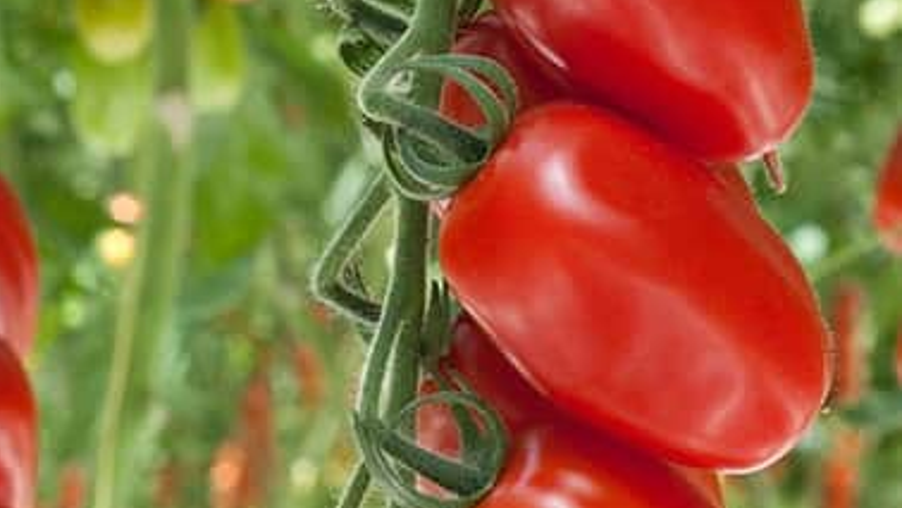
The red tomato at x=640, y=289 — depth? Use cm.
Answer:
That's 49.5 cm.
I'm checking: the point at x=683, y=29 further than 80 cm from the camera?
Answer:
nope
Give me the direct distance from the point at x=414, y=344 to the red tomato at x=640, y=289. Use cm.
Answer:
Straight line: 3.5 cm.
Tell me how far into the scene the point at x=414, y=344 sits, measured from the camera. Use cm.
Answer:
It's roughly 49.1 cm from the lens.
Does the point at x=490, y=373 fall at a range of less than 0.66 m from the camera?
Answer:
yep
